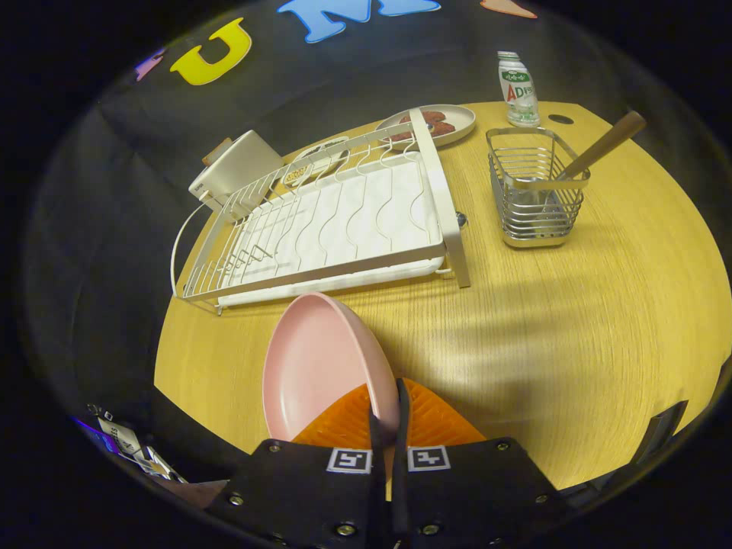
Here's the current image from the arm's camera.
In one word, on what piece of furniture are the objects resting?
Table
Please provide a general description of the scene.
A gripper with orange fingertips holds a pink dish above a light wood-coloured table. A white wire rack stands on the table, along with a metal wire basket, a white bottle and a toaster-like white appliance. Dark fabric hangs behind the table, with colourful letters on it.
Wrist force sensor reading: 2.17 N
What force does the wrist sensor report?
2.17 N
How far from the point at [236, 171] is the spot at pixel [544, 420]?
25.6 inches
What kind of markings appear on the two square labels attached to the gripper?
The labels bear black and white block patterns resembling fiducial markers.
